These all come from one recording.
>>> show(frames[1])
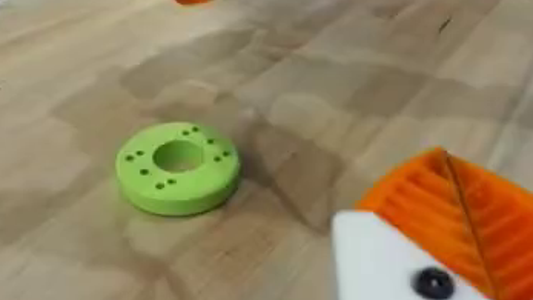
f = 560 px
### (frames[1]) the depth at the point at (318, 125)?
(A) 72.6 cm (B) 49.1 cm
(B)

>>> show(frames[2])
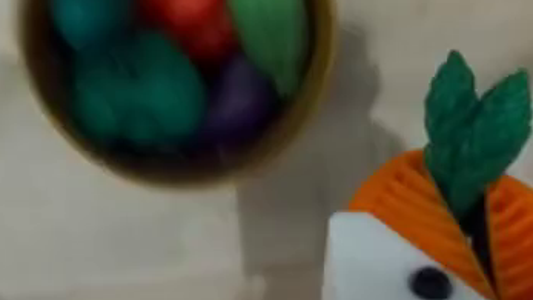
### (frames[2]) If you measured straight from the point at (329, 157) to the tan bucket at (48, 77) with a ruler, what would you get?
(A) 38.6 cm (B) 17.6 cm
(B)

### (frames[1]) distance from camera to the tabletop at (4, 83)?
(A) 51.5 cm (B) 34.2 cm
(A)

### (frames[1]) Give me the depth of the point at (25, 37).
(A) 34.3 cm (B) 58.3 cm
(B)

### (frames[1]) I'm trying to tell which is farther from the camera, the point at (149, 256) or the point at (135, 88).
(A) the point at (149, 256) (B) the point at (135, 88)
(B)

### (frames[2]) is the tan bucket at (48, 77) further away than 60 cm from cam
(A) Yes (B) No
(B)

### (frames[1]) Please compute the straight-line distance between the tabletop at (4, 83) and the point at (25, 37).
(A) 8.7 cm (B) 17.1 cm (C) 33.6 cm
(A)

